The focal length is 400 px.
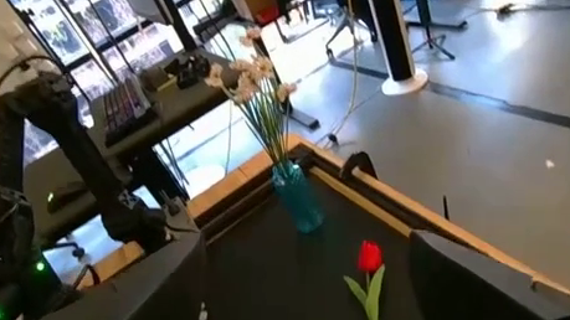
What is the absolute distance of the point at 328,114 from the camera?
9.410ft

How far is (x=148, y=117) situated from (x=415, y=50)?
8.409 ft

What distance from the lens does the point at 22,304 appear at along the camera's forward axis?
46.1 cm

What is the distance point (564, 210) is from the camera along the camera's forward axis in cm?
156.1

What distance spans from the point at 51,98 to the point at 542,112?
2191 mm

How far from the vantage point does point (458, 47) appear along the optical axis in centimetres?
289.5

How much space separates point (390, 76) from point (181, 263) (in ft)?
9.747

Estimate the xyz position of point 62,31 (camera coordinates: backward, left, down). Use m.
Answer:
(-3.067, 1.696, -0.978)

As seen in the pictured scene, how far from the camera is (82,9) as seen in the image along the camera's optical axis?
3.103m

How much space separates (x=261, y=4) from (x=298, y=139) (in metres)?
1.640

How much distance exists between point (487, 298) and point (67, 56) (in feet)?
11.748

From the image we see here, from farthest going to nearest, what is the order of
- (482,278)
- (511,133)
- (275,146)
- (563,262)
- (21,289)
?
(511,133) → (563,262) → (275,146) → (21,289) → (482,278)

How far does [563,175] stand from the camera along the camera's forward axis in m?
1.696

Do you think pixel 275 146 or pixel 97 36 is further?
pixel 97 36

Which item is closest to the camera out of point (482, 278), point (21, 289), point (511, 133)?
point (482, 278)

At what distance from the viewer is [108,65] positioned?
3.249 m

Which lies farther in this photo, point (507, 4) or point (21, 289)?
point (507, 4)

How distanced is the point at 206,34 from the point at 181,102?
1.924 meters

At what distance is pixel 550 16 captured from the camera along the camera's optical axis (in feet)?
8.994

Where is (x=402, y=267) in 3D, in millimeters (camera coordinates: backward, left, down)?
(-588, -173, 158)

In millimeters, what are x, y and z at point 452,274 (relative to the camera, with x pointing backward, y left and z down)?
(-85, -35, 24)

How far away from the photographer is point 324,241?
690 millimetres

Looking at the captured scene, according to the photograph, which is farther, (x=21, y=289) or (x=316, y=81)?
(x=316, y=81)
